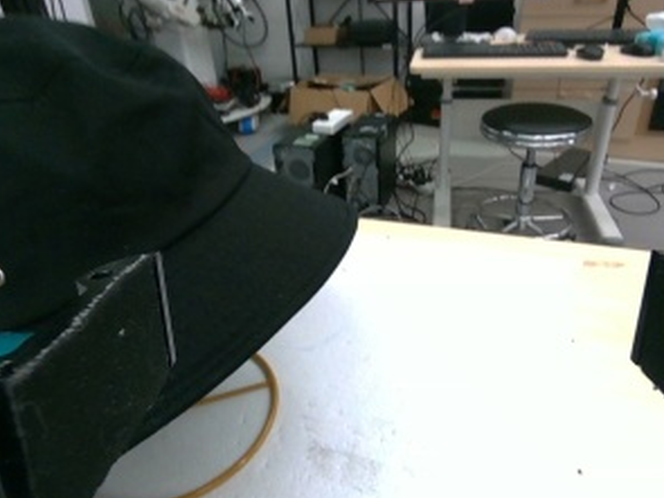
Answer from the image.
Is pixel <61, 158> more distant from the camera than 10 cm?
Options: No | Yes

Yes

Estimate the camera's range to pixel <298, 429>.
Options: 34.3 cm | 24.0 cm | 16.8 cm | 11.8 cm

34.3 cm

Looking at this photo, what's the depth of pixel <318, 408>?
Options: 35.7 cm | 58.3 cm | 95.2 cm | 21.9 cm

35.7 cm

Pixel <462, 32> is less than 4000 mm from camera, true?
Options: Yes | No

Yes

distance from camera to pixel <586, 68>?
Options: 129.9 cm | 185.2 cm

129.9 cm

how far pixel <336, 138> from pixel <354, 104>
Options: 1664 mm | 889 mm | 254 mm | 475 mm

889 mm

